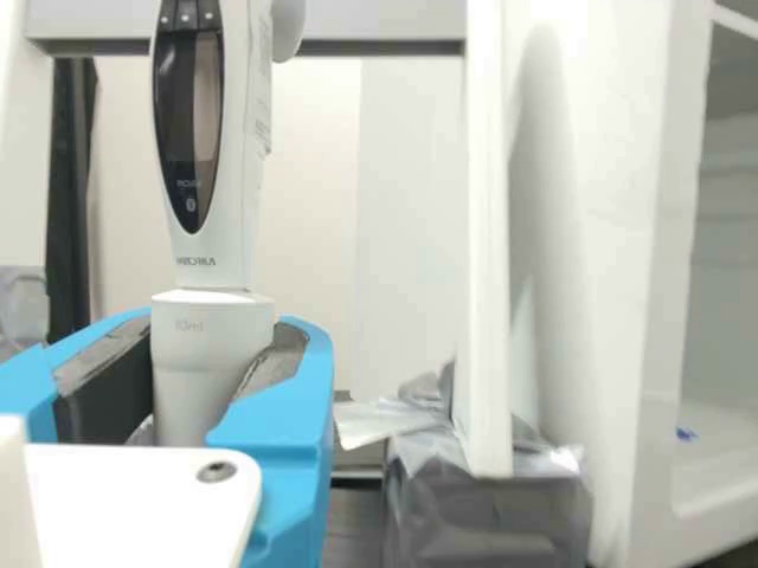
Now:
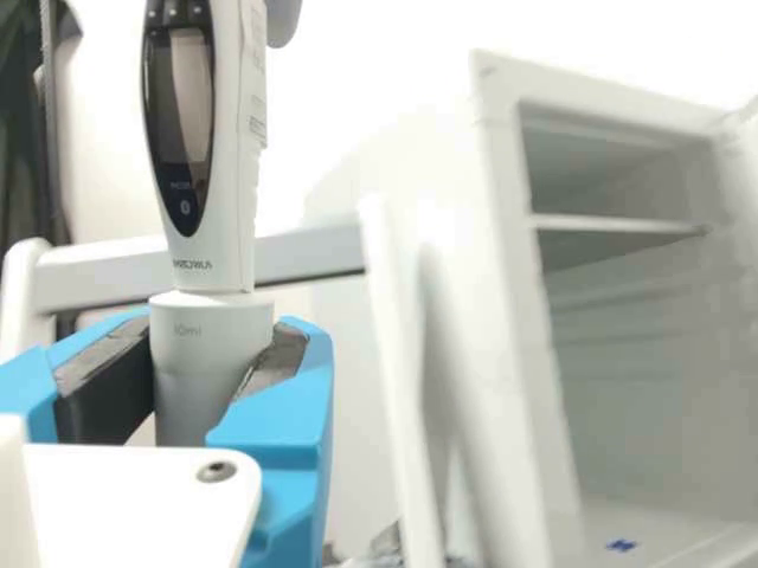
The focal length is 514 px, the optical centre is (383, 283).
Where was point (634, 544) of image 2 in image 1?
[691, 435]
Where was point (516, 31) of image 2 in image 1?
out of view
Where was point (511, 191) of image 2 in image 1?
out of view
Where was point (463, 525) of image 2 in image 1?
[521, 381]
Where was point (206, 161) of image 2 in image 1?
moved
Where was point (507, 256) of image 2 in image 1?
[679, 35]
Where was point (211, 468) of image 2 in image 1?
on the gripper
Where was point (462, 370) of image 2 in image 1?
[563, 201]
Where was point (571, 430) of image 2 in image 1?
hidden
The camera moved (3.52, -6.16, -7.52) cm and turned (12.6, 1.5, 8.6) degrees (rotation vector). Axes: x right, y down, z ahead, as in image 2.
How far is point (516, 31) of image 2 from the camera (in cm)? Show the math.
In image 1: out of view, so can't triangulate
Depth by eye ≈ 73.1 cm
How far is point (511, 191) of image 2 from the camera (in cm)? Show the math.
In image 1: out of view, so can't triangulate
Depth by eye ≈ 35.9 cm
